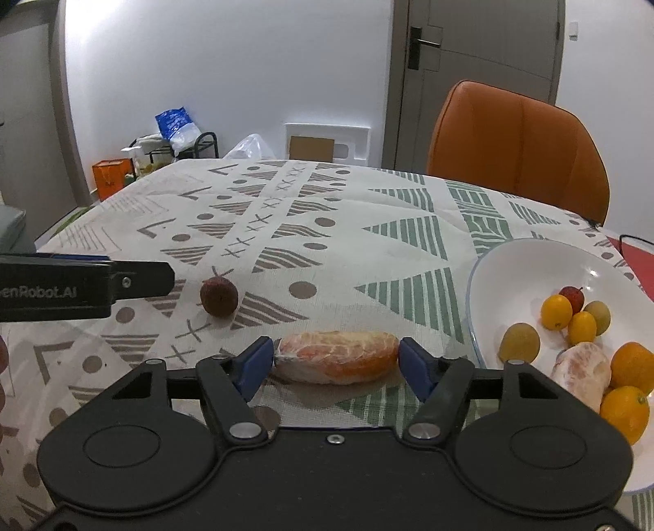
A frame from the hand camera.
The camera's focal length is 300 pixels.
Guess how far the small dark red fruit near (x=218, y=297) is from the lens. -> Roughly 18.2 centimeters.
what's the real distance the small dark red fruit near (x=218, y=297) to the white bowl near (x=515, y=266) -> Roughly 20.6 centimeters.
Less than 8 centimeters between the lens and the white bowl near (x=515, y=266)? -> No.
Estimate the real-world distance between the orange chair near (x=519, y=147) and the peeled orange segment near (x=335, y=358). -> Roughly 67.8 centimeters.
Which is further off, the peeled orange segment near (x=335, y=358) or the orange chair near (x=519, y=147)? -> The orange chair.
